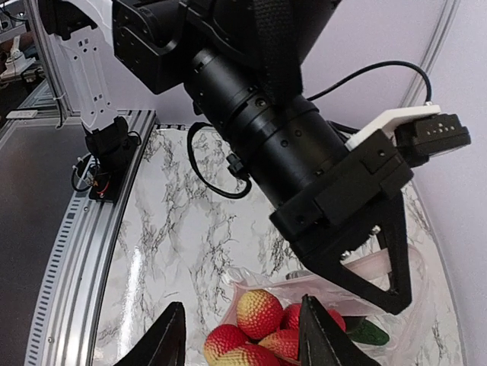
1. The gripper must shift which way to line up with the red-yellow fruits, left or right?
Right, that's it.
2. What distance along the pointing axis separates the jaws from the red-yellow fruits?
55 millimeters along the approach axis.
